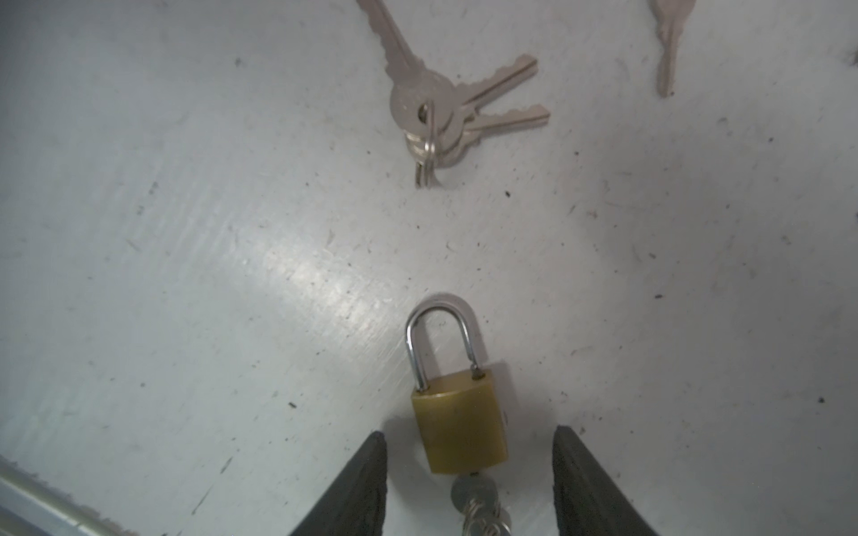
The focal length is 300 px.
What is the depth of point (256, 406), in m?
0.09
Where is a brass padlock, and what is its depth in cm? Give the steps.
Location: (457, 410)
Edges: (412, 394), (491, 375)
Size in pixels = sqrt((491 - 412)**2 + (394 - 375)**2) = 81 px
Real size ~ 2.4 cm
Depth = focal length * real size / size in pixels = 300 * 2.4 / 81 = 8.9 cm
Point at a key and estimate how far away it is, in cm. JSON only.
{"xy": [671, 21], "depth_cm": 8.0}
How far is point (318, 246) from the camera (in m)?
0.09
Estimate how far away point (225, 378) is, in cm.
9.1
